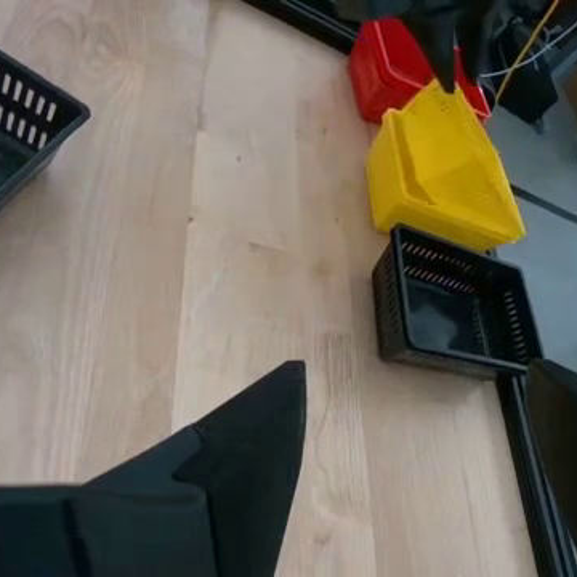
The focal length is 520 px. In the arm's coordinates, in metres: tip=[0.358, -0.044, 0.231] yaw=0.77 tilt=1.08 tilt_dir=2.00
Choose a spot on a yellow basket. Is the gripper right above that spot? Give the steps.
Yellow basket: pixel (454, 202)
Going straight down, the gripper lands at: (146, 544)
Error right in the image ≈ 0.197 m
Error up in the image ≈ 0.309 m
Image right, in the arm's axes = (cos(yaw), sin(yaw)) = (cos(0.77), sin(0.77)) = (0.718, 0.696)
Image up, in the arm's axes = (-sin(yaw), cos(yaw)) = (-0.696, 0.718)
Move = error right × image right + error up × image up = 0.197 × (0.718, 0.696) + 0.309 × (-0.696, 0.718) = (-0.074, 0.359) m
Target = tip + move = (0.358, -0.044) + (-0.074, 0.359) = (0.284, 0.315) m
Length of the move = √((-0.074)² + 0.359²) = 0.367 m
Lined up (within 0.02 m)? 0.367 ≥ 0.02, so no
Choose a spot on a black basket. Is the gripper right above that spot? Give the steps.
Black basket: pixel (451, 297)
Going straight down, the gripper lands at: (146, 544)
Error right in the image ≈ 0.228 m
Error up in the image ≈ 0.241 m
Image right, in the arm's axes = (cos(yaw), sin(yaw)) = (cos(0.77), sin(0.77)) = (0.718, 0.696)
Image up, in the arm's axes = (-sin(yaw), cos(yaw)) = (-0.696, 0.718)
Move = error right × image right + error up × image up = 0.228 × (0.718, 0.696) + 0.241 × (-0.696, 0.718) = (-0.004, 0.332) m
Target = tip + move = (0.358, -0.044) + (-0.004, 0.332) = (0.354, 0.288) m
Length of the move = √((-0.004)² + 0.332²) = 0.332 m
Lined up (within 0.02 m)? 0.332 ≥ 0.02, so no
